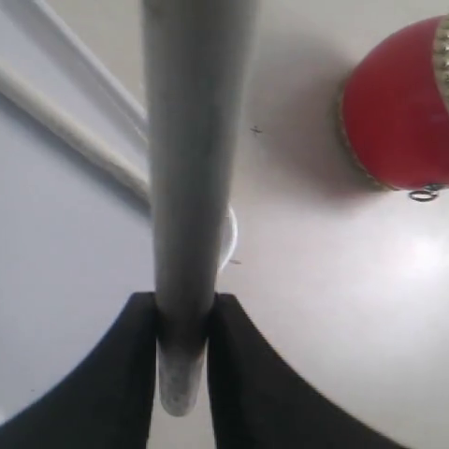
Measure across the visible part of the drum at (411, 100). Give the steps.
True span ≈ 13.4 cm
Opposite edges: (411, 24), (411, 197)
Span in the image = 197 - 24 = 173 px
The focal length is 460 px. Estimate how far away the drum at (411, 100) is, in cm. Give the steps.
Distance from the camera = focal length * true span / span in the image = 460 * 13.4 / 173 = 35.6 cm
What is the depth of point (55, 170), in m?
0.273
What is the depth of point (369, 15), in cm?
46.8
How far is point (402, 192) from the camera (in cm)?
42.9
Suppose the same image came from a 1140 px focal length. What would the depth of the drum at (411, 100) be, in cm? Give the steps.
Distance from the camera = focal length * true span / span in the image = 1140 * 13.4 / 173 = 88.3 cm
